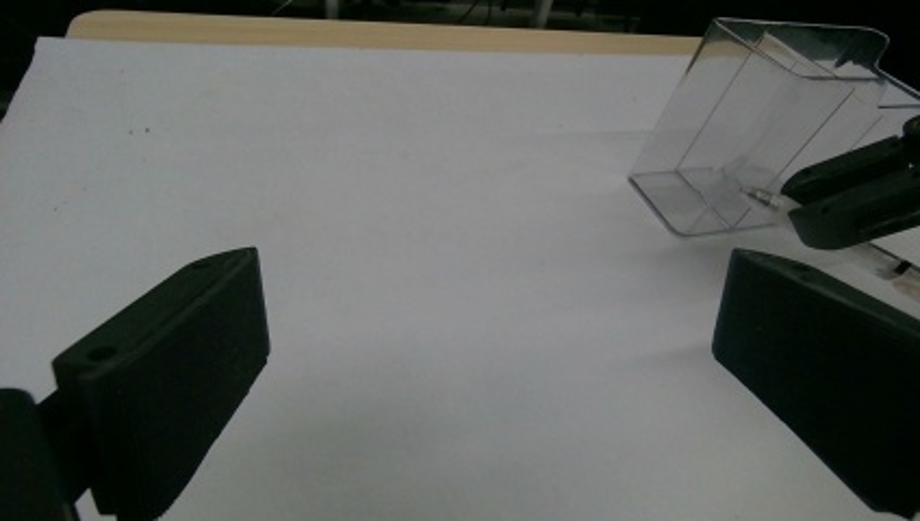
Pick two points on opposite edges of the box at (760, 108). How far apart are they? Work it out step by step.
True size ≈ 15.7 cm
Edges: (644, 196), (867, 28)
Size in the image = √((867 − 644)² + (196 − 28)²) = 279 px
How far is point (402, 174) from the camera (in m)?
0.271
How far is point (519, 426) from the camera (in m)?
0.181
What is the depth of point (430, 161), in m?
0.284
